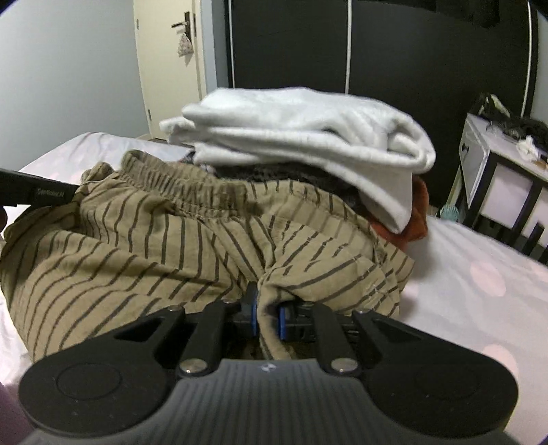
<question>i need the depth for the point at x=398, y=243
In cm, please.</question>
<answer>23.4 cm.</answer>
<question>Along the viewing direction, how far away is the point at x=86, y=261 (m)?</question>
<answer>0.131 m.</answer>
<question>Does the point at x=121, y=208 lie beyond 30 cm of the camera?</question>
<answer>No.</answer>
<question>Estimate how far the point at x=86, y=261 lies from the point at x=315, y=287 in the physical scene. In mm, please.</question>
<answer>137 mm.</answer>
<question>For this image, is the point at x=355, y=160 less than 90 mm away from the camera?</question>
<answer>No.</answer>
